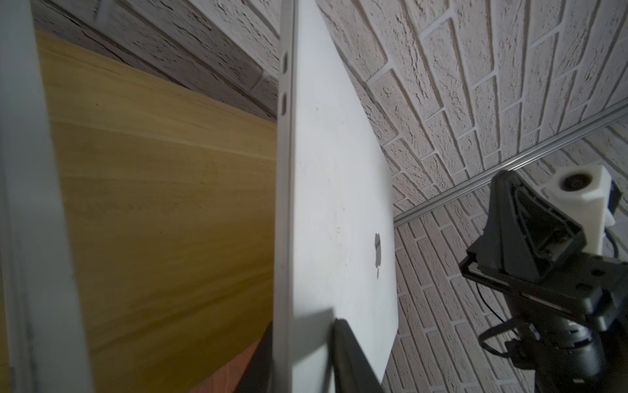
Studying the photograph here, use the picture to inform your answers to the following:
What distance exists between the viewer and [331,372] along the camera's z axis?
0.086 meters

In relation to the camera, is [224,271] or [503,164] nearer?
[224,271]

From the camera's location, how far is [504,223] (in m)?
0.187

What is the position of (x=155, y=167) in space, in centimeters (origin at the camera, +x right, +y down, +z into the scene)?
(-10.0, -2.1, 14.2)

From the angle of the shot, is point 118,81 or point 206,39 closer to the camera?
point 118,81

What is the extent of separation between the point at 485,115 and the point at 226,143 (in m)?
0.574

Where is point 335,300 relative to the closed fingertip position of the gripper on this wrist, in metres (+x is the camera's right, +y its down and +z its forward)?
(0.012, -0.009, 0.004)

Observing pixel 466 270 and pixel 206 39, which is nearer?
pixel 466 270

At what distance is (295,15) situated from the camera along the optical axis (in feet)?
0.262

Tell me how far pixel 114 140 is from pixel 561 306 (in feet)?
1.070

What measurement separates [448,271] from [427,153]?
0.401 meters

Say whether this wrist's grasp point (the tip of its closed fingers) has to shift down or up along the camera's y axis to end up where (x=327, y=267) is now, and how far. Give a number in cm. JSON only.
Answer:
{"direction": "up", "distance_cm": 2.4}

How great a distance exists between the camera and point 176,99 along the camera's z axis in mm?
181

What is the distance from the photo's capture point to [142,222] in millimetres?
122

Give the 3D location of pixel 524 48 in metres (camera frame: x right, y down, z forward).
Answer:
(0.372, -0.249, 0.381)

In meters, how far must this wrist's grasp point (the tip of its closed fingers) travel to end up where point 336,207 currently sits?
0.051

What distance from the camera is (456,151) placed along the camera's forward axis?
58.5cm

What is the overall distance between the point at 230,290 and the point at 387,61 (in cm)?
38.3

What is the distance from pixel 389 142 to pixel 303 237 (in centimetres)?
49.4

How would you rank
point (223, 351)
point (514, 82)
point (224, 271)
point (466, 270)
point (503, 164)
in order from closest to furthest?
point (223, 351) < point (224, 271) < point (466, 270) < point (514, 82) < point (503, 164)

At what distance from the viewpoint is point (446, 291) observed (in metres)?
0.720

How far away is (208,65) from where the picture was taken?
1.030 ft

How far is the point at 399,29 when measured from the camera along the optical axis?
1.049 feet

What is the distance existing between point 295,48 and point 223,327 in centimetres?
13.9

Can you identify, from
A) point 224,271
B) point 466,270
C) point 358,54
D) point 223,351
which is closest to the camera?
point 223,351

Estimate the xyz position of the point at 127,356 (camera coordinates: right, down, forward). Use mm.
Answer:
(-79, 63, 95)

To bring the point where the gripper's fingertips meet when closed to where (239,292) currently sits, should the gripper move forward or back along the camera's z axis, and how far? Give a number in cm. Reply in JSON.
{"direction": "forward", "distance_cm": 5.3}
